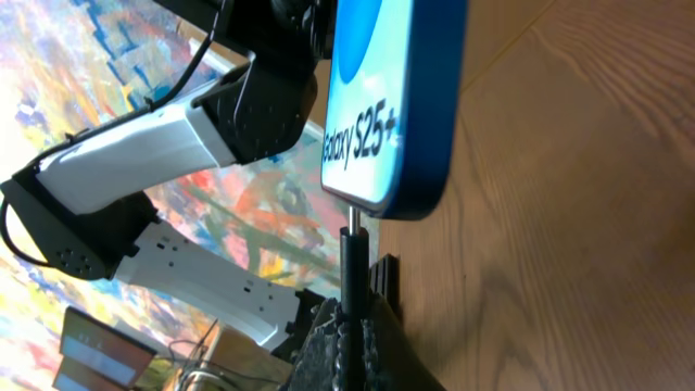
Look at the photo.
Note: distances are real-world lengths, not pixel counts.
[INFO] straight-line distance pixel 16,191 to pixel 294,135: 9.3 inches
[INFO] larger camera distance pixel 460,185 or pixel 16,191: pixel 460,185
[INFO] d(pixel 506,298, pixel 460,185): 9.6 inches
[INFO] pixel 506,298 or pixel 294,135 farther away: pixel 506,298
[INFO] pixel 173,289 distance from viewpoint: 14.4 inches
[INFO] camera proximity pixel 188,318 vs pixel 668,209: pixel 668,209
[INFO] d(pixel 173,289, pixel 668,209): 18.5 inches
